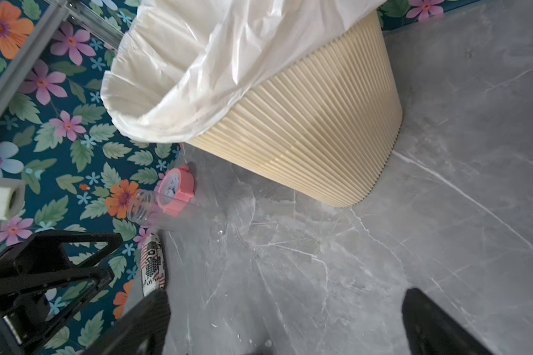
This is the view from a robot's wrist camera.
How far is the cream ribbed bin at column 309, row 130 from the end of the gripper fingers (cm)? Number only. 14.0
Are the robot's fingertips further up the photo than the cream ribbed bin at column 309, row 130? no
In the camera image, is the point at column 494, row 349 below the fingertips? yes
